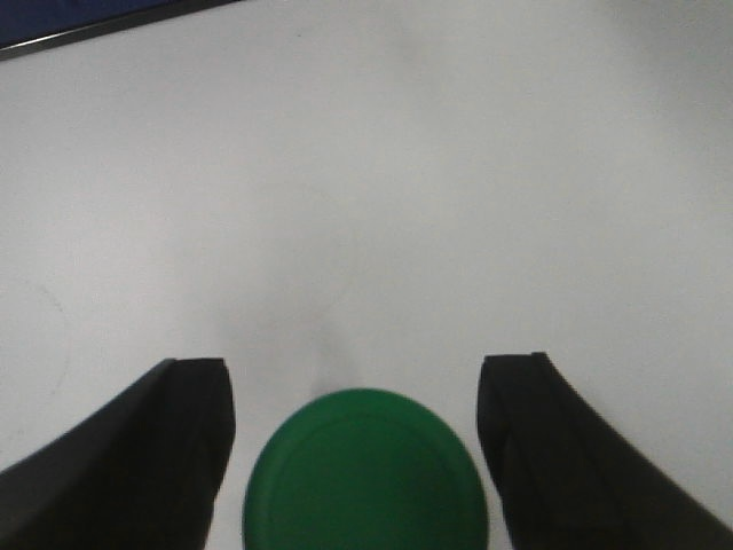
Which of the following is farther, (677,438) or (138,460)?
(677,438)

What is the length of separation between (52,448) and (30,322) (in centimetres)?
12.0

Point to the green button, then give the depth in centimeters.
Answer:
(363, 477), 11.8 centimeters

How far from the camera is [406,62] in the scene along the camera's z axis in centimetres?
20.9

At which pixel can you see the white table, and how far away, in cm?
[378, 171], 20.0 cm

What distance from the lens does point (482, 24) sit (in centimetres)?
21.4

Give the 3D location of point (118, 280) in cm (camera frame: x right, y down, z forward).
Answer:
(-7.7, 1.0, 18.9)

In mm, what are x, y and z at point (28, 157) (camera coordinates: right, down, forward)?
(-113, -32, 200)

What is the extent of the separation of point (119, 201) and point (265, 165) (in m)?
0.05

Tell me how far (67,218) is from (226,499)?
106mm

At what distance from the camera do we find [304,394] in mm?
170

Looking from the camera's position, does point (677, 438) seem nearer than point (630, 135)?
Yes

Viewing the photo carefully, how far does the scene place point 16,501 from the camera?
0.215ft

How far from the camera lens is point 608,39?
0.21 metres

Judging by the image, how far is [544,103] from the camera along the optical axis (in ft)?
0.67

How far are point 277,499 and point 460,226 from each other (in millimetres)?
117

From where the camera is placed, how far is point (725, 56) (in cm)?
19.9

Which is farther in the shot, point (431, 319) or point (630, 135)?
point (630, 135)

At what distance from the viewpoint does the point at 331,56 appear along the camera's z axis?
21.2cm
